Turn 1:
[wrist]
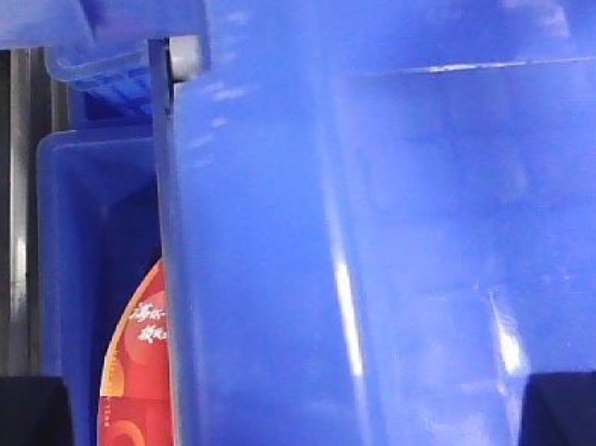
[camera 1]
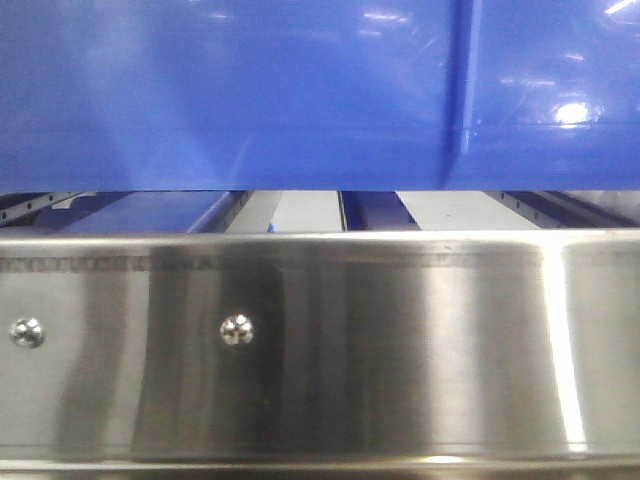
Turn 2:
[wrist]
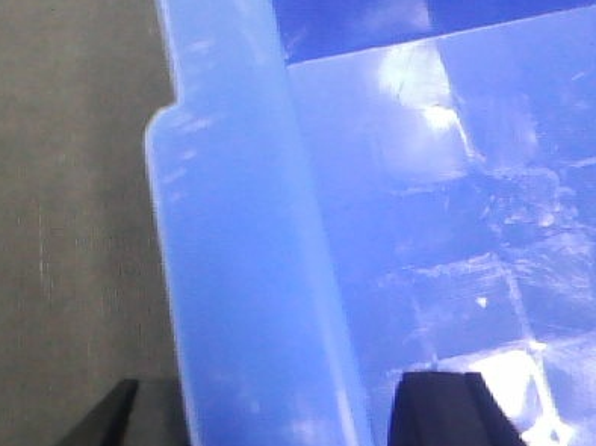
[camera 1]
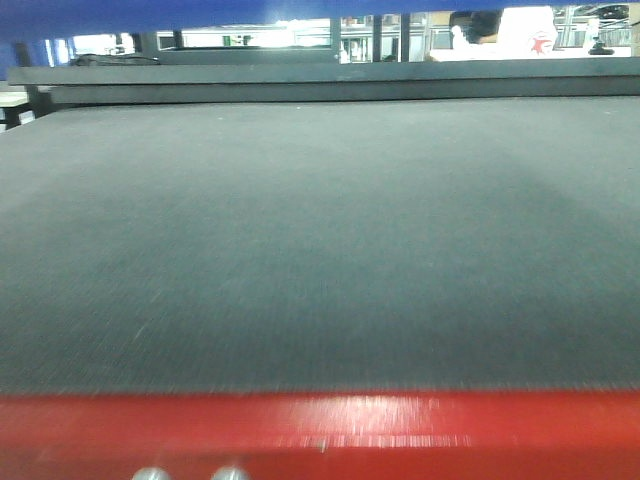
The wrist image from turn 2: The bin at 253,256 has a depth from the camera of 0.094 m.
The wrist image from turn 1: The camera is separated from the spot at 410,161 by 0.281 m.
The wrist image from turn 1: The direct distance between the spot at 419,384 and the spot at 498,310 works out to 0.043 m.
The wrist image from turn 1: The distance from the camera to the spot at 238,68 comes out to 0.110 m.
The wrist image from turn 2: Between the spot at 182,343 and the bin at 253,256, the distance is 0.014 m.
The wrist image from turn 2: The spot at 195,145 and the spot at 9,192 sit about 0.416 m from each other.
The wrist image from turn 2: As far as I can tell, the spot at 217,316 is 0.090 m from the camera.
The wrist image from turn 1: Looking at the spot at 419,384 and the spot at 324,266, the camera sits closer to the spot at 324,266.
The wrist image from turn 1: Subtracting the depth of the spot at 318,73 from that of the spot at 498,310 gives 0.163 m.
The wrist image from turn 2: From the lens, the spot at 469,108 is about 0.292 m away.
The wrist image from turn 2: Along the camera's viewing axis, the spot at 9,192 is 0.481 m out.
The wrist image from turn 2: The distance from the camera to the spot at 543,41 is 0.302 m.
